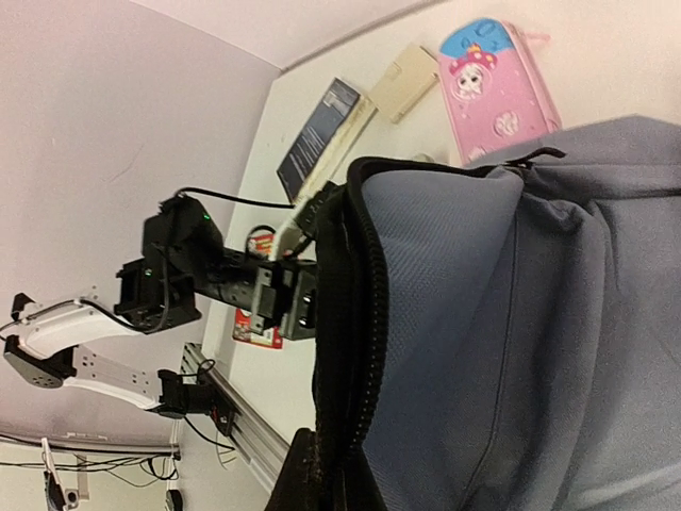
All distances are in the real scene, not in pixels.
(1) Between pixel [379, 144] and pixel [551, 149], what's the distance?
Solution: Around 27.7 centimeters, point to point.
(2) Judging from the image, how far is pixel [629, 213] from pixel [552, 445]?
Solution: approx 17.5 centimeters
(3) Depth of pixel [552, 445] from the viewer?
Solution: Estimated at 19.4 centimeters.
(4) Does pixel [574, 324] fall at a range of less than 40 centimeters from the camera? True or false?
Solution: true
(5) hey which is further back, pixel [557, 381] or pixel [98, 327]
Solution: My answer is pixel [98, 327].
